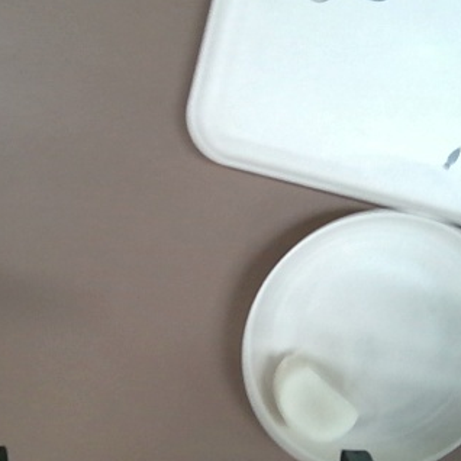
Q1. How wide does the hand have to open to take the bun? Answer in a sentence.
A1. That'd be about 45 mm.

Q2. How long is the bun in actual size? Answer in a sentence.
A2. That's around 73 mm.

Q3. Not the pixel distance, the real one: how far is the bun at [316, 402] from the plate at [392, 306]? Answer in a sentence.
A3. I get 92 mm.

Q4. Say the depth of the plate. Answer in a sentence.
A4. I'd say 423 mm.

Q5. What's the range from the camera to the bun? Answer in a sentence.
A5. I'd estimate 424 mm.

